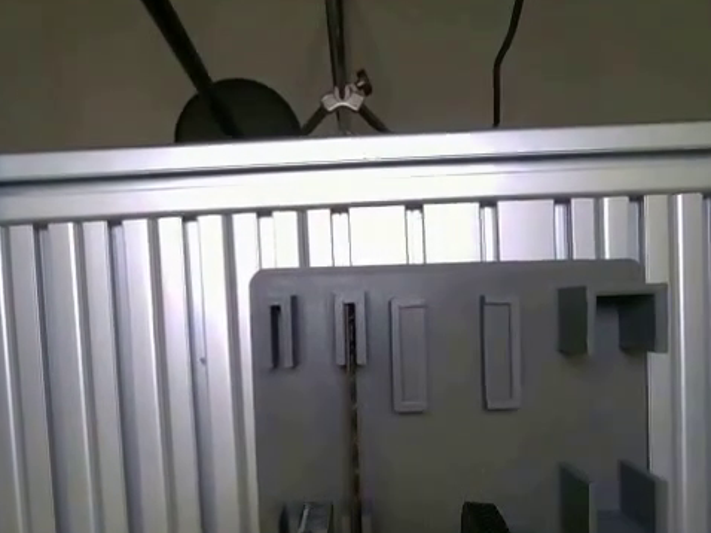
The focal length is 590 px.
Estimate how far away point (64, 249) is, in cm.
31.0
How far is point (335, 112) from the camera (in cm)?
85.3
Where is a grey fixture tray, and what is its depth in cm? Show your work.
Pixel: (502, 371)
Edge pixels: (258, 470), (646, 457)
Apparent size = sqrt((646 - 258)^2 + (470 - 457)^2) = 388 px
Physical size: about 20.6 cm
Depth = focal length * physical size / apparent size = 590 * 20.6 / 388 = 31.3 cm
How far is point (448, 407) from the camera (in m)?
0.307
